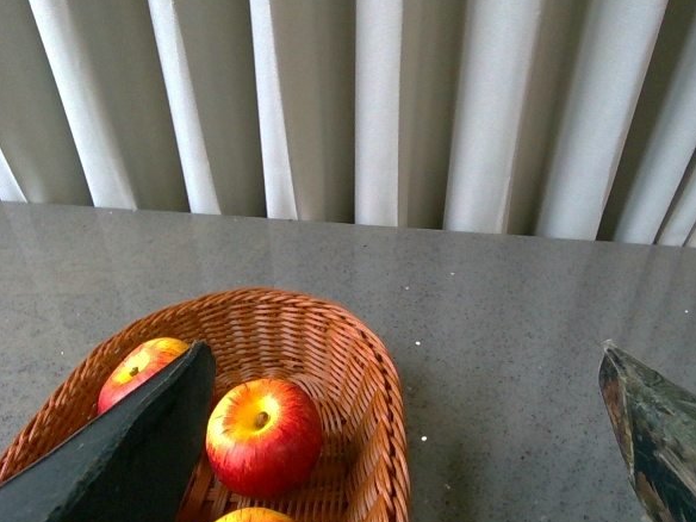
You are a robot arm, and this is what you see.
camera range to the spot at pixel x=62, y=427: 320 millimeters
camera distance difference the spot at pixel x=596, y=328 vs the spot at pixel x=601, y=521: 172 millimeters
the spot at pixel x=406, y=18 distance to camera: 519 millimeters
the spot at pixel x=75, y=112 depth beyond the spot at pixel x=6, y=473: 364 millimeters
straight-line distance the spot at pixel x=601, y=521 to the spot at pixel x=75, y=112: 735 millimeters
